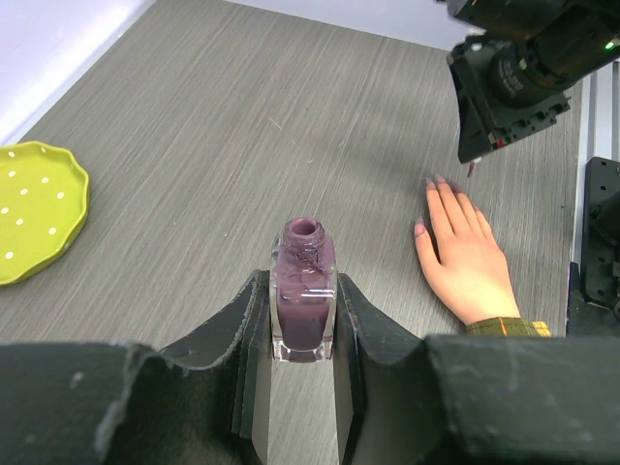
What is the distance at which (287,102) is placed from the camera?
0.534 m

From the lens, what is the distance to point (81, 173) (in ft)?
1.469

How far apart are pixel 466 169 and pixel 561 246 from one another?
139 mm

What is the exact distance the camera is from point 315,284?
0.359ft

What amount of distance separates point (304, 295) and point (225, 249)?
32.9 centimetres

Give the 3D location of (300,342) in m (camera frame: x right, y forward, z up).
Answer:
(-0.003, 0.116, -0.033)

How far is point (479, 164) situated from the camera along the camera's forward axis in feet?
1.565

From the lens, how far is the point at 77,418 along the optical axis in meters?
0.030

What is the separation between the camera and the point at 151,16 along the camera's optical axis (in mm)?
635

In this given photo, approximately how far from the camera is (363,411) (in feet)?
0.199

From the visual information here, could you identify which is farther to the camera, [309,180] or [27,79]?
[27,79]

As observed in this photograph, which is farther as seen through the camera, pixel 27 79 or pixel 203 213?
pixel 27 79

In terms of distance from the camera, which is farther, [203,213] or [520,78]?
[203,213]

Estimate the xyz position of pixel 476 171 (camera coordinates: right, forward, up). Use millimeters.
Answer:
(206, 472, 78)

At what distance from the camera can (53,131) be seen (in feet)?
1.679

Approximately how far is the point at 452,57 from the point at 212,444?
35.4cm

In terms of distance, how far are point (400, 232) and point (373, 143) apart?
0.134 metres
